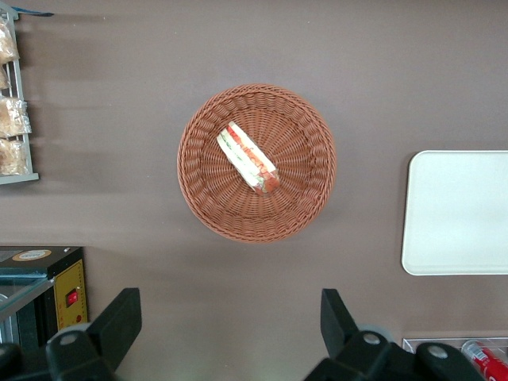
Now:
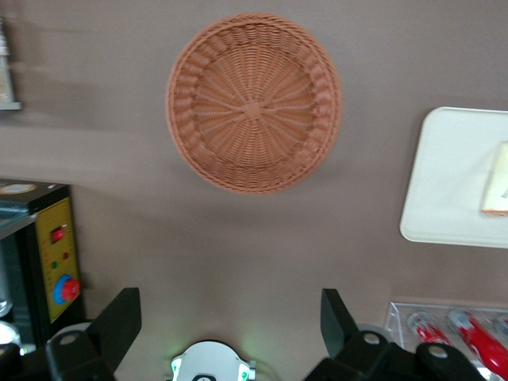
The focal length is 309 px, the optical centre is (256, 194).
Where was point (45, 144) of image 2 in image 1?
[60, 209]
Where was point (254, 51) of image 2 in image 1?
[253, 114]
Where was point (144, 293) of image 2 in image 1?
[157, 350]
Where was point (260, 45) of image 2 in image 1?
[258, 109]
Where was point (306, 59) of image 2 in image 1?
[300, 119]
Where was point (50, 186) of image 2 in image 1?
[65, 250]
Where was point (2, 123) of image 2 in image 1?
[21, 193]
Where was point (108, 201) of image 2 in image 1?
[120, 259]
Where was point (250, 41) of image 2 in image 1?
[249, 106]
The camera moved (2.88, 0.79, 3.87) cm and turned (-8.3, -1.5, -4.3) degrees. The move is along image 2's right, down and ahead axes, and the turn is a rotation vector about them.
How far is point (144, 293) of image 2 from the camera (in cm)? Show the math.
Same point in image 1: (157, 350)
Lens distortion: small
With the camera's turn undone = (157, 350) rotated by (8.3, 1.5, 4.3) degrees = (162, 289)
Shift in x = 162 - 144 = 18 px
Pixels from centre = 162 - 256 = -94 px
Depth = (focal length * move right - pixels from centre * move ahead) / shift = (309 * 2.88 - (-94) * 3.87) / 18 = (889.92 - (-363.78)) / 18 = 1253.7 / 18 = 69.7 cm
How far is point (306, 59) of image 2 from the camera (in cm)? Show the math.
Same point in image 1: (300, 119)
Lens distortion: small
With the camera's turn undone = (300, 119) rotated by (8.3, 1.5, 4.3) degrees = (318, 73)
Shift in y = 73 - 59 = 14 px
Pixels from centre = 73 - 194 = -121 px
Depth = (focal length * move down - pixels from centre * move ahead) / shift = (309 * 0.79 - (-121) * 3.87) / 14 = (244.11 - (-468.27)) / 14 = 712.38 / 14 = 50.9 cm
